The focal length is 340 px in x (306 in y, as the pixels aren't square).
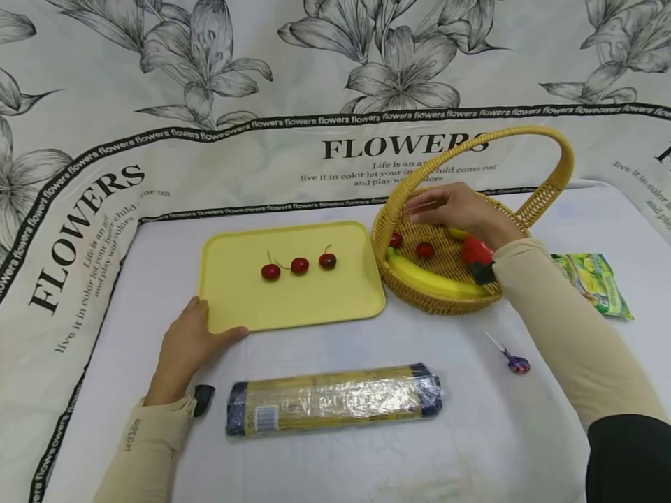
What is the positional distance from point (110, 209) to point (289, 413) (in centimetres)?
47.5

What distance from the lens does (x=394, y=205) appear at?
416 millimetres

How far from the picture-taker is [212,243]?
2.026ft

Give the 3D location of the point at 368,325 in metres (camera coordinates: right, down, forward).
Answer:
(0.053, 0.129, 0.530)

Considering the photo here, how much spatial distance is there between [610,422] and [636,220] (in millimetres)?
571

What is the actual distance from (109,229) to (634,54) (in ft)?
2.853

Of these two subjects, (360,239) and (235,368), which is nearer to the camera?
(235,368)

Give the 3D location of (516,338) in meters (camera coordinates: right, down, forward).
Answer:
(0.271, 0.144, 0.504)

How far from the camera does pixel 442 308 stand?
0.509m

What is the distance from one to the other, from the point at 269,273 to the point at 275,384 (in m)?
0.201

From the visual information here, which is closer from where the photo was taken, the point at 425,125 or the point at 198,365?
the point at 198,365

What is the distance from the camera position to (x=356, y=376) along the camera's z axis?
46.5 cm

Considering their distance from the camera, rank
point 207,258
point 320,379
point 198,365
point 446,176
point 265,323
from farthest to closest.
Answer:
point 446,176 → point 207,258 → point 265,323 → point 320,379 → point 198,365

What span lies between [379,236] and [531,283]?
0.656 feet

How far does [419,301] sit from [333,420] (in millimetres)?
218

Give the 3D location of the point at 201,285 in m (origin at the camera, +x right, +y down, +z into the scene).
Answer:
(-0.227, 0.064, 0.576)

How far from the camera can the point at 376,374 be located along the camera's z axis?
0.464 metres

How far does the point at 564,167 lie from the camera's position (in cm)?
43.6

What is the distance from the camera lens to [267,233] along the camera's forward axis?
624 millimetres

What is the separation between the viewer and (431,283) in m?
0.520

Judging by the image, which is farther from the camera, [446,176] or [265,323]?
[446,176]

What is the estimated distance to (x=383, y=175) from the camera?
65.7 cm

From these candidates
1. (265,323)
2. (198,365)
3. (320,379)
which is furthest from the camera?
(265,323)
